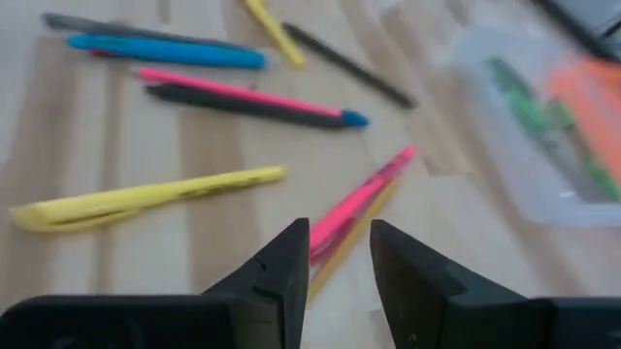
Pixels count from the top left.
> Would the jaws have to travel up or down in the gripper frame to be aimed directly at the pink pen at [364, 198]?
down
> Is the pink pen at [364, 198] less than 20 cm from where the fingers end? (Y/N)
Y
